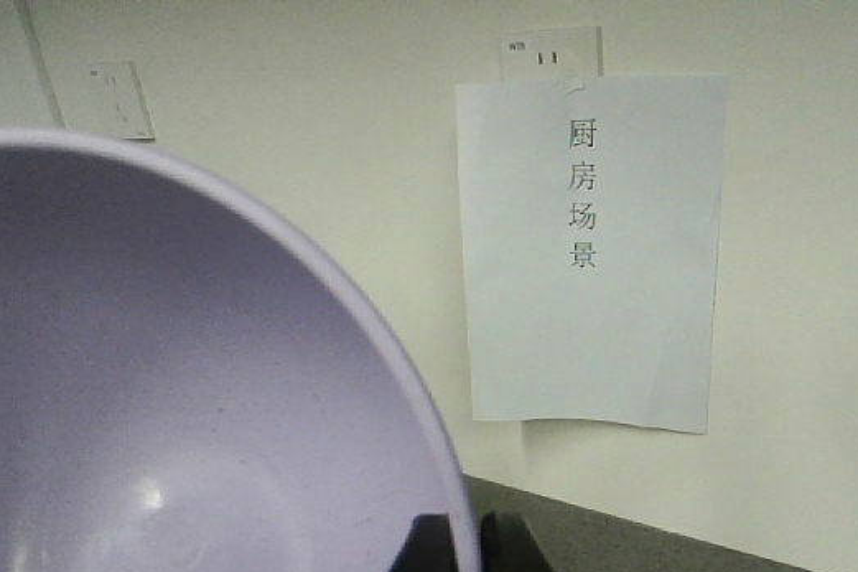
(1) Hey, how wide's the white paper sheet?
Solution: approx. 205 millimeters
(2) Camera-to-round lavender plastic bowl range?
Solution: approx. 168 millimeters
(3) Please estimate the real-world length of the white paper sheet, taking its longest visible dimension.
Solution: approx. 294 millimeters
